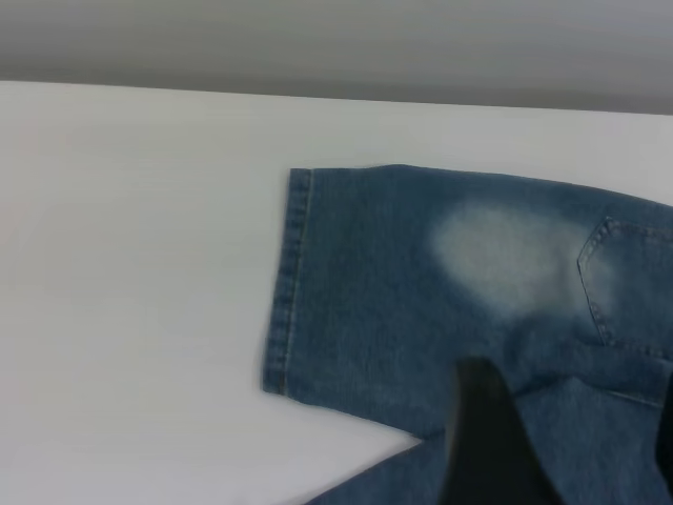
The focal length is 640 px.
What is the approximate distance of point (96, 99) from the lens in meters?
0.529

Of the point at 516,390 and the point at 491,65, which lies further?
the point at 491,65

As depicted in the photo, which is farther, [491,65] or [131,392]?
[491,65]

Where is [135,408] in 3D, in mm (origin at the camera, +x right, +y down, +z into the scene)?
(-136, 97, 425)

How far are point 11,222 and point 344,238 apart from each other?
0.242 metres

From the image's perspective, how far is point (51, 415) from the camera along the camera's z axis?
1.361ft

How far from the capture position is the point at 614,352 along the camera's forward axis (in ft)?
1.594

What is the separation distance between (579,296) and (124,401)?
345 millimetres

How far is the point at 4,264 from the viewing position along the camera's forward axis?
454 millimetres

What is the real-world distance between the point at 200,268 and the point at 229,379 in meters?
0.087

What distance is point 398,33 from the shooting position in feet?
1.919

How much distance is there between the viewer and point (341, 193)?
51.7 cm

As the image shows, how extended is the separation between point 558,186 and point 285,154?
0.235 meters

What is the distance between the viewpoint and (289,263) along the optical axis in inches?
19.13

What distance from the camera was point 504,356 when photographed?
0.473 m

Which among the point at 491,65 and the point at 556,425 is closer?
the point at 556,425

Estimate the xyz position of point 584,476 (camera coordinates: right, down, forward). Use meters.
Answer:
(0.162, 0.146, 0.439)

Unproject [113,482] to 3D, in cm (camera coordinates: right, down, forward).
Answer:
(-14.3, 13.8, 40.3)

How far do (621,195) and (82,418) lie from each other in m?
0.463

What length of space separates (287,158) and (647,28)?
0.357 metres

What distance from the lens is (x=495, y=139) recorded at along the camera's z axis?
1.913ft
